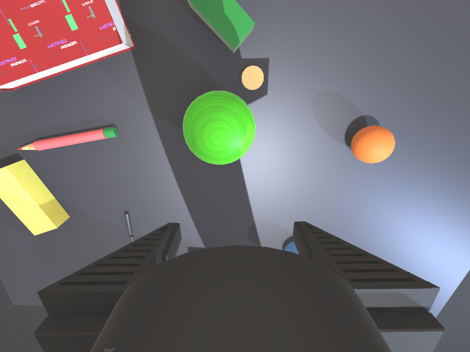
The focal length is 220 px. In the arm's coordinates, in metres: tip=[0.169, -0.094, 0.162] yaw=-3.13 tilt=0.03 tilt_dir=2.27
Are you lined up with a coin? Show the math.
Coin: at (252, 77)
Where the gripper would land: (233, 161)
Gap right in the image: about 0.024 m
Gap up in the image: about 0.079 m
Image right, in the arm's axes = (cos(yaw), sin(yaw)) = (cos(-3.13), sin(-3.13)) = (-1.000, -0.012)
Image up, in the arm's axes = (-sin(yaw), cos(yaw)) = (0.012, -1.000)
Move = gap right * image right + gap up * image up = 0.024 * (-1.000, -0.012) + 0.079 * (0.012, -1.000) = (-0.023, -0.079) m
New position = tip + move = (0.169, -0.094) + (-0.023, -0.079) = (0.146, -0.173) m
Length of the move = sqrt((-0.023)^2 + (-0.079)^2) = 0.082 m
Lined up (within 0.02 m)? 0.082 >= 0.02, so no
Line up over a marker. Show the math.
Marker: at (72, 139)
Where the gripper would land: (233, 161)
Gap right in the image: about -0.184 m
Gap up in the image: about 0.017 m
Image right, in the arm's axes = (cos(yaw), sin(yaw)) = (cos(-3.13), sin(-3.13)) = (-1.000, -0.012)
Image up, in the arm's axes = (-sin(yaw), cos(yaw)) = (0.012, -1.000)
Move = gap right * image right + gap up * image up = -0.184 * (-1.000, -0.012) + 0.017 * (0.012, -1.000) = (0.184, -0.015) m
New position = tip + move = (0.169, -0.094) + (0.184, -0.015) = (0.353, -0.109) m
Length of the move = sqrt(0.184^2 + (-0.015)^2) = 0.185 m
Lined up already (within 0.02 m)? 0.185 >= 0.02, so no
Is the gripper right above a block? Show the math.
Block: at (224, 20)
Where the gripper would land: (233, 161)
Gap right in the image: about -0.005 m
Gap up in the image: about 0.125 m
Image right, in the arm's axes = (cos(yaw), sin(yaw)) = (cos(-3.13), sin(-3.13)) = (-1.000, -0.012)
Image up, in the arm's axes = (-sin(yaw), cos(yaw)) = (0.012, -1.000)
Move = gap right * image right + gap up * image up = -0.005 * (-1.000, -0.012) + 0.125 * (0.012, -1.000) = (0.007, -0.125) m
New position = tip + move = (0.169, -0.094) + (0.007, -0.125) = (0.176, -0.219) m
Length of the move = sqrt(0.007^2 + (-0.125)^2) = 0.125 m
Lined up (within 0.02 m)? 0.125 >= 0.02, so no
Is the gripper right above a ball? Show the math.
Ball: at (219, 127)
Where the gripper would land: (233, 161)
Gap right in the image: about -0.012 m
Gap up in the image: about 0.040 m
Image right, in the arm's axes = (cos(yaw), sin(yaw)) = (cos(-3.13), sin(-3.13)) = (-1.000, -0.012)
Image up, in the arm's axes = (-sin(yaw), cos(yaw)) = (0.012, -1.000)
Move = gap right * image right + gap up * image up = -0.012 * (-1.000, -0.012) + 0.040 * (0.012, -1.000) = (0.012, -0.040) m
New position = tip + move = (0.169, -0.094) + (0.012, -0.040) = (0.181, -0.134) m
Length of the move = sqrt(0.012^2 + (-0.040)^2) = 0.042 m
Lined up (within 0.02 m)? 0.042 >= 0.02, so no
